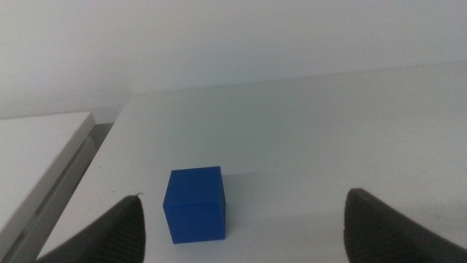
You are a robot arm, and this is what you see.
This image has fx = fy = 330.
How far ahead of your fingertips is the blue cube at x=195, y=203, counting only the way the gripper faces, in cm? 14.5
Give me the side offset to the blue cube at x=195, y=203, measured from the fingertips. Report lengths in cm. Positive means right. -3.7
